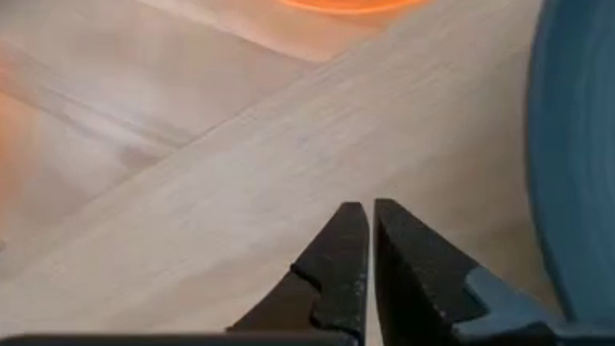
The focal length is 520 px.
[request] Estimate depth: point (404,101). Give it in cm. Reply in plain English.
[reply] Estimated at 15.3 centimetres.
[request] Estimate depth: point (34,37). Give it in cm. Reply in plain English.
[reply] Estimated at 27.7 centimetres.
[request] Estimate depth: point (233,246). Give it in cm. Reply in plain English.
[reply] Estimated at 16.9 centimetres.
